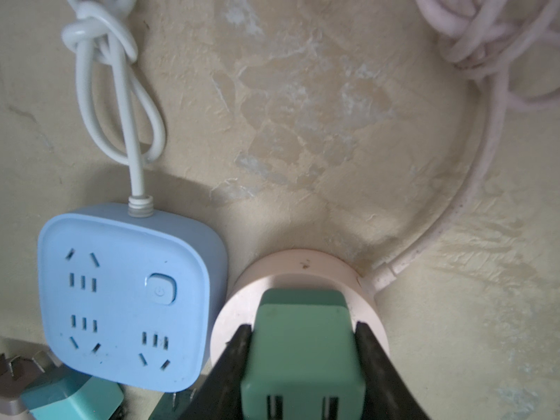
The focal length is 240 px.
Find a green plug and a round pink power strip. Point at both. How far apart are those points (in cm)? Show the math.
Green plug: at (302, 381), depth ~ 7.1 cm
Round pink power strip: at (295, 268), depth ~ 12.4 cm
Difference across the image ~ 1.9 cm
Depth difference = 12.4 - 7.1 = 5.3 cm
Straight-line distance = sqrt(difference across the image**2 + depth difference**2) = sqrt(1.9**2 + 5.3**2) = 5.6 cm
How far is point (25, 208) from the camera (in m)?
0.155
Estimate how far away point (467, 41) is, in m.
0.094
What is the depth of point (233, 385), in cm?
6.8
